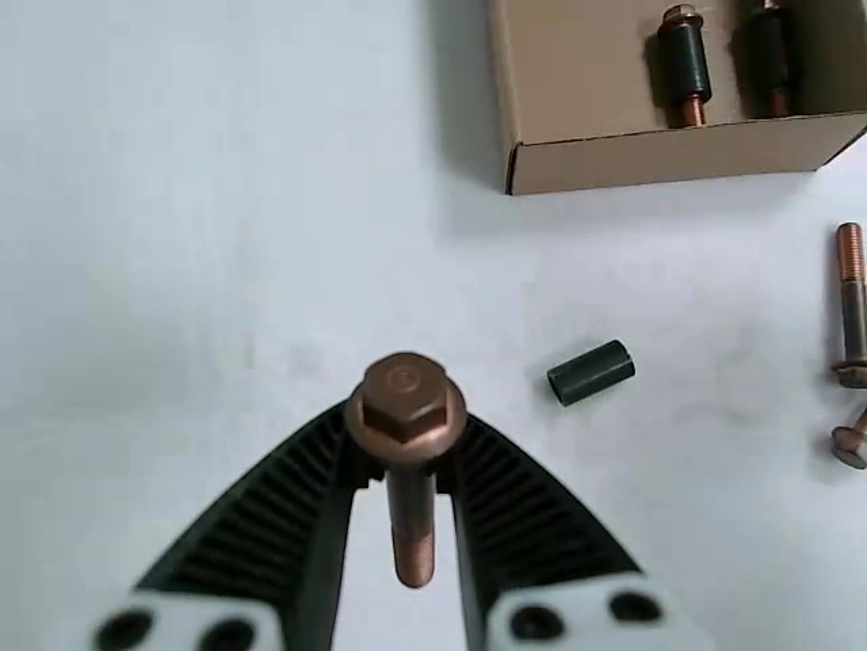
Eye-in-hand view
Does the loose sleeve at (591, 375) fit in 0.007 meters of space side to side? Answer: No
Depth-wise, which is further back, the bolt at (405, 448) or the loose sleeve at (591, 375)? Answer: The loose sleeve
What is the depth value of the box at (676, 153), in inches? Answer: 10.4 inches
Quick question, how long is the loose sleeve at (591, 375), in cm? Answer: 3.7 centimeters
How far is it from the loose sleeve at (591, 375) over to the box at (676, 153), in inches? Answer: 4.0 inches
